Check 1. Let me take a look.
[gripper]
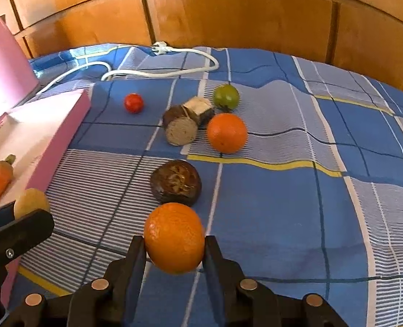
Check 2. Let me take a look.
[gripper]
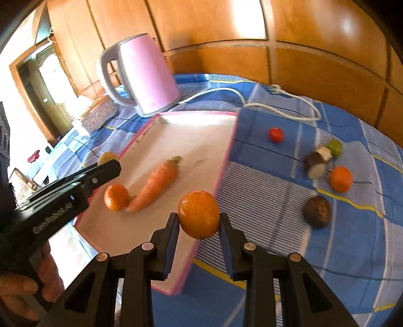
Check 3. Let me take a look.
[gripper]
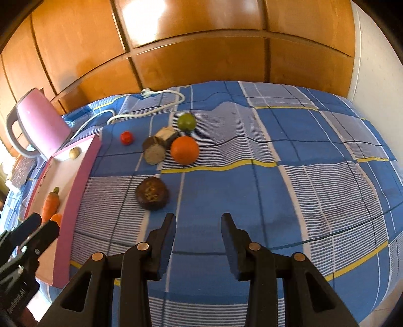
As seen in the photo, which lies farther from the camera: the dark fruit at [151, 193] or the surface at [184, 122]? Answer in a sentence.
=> Comparing the dark fruit at [151, 193] with the surface at [184, 122], the object at greater depth is the surface at [184, 122].
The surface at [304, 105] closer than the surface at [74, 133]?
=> Yes.
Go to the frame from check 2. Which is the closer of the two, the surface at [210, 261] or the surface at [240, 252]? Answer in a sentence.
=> The nearer to the camera, of the surface at [210, 261] and the surface at [240, 252], is the surface at [240, 252].
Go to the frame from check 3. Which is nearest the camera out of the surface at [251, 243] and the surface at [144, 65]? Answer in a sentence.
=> From the camera's viewpoint, the closer of the surface at [251, 243] and the surface at [144, 65] is the surface at [251, 243].
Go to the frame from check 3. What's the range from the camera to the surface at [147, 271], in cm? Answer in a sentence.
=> The distance between the lens and the surface at [147, 271] is 6.2 centimetres.
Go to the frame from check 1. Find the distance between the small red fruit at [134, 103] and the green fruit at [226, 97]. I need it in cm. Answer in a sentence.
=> Measured in 3D, the distance from the small red fruit at [134, 103] to the green fruit at [226, 97] is 11.5 centimetres.
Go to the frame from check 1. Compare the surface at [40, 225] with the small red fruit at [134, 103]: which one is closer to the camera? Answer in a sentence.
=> From the camera's viewpoint, the closer of the surface at [40, 225] and the small red fruit at [134, 103] is the surface at [40, 225].
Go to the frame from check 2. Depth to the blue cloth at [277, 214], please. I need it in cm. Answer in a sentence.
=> The distance between the lens and the blue cloth at [277, 214] is 17.0 centimetres.
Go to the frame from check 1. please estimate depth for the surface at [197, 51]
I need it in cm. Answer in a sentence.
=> The distance between the lens and the surface at [197, 51] is 39.1 centimetres.
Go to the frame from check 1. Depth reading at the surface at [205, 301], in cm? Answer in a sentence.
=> Measured from the camera, the surface at [205, 301] is 12.4 centimetres away.
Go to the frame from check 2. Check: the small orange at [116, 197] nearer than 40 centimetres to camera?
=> Yes.
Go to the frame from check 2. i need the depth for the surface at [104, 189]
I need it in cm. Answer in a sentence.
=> The z-distance from the camera to the surface at [104, 189] is 23.2 centimetres.
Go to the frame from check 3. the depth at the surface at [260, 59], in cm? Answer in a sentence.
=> The surface at [260, 59] has a depth from the camera of 32.5 centimetres.
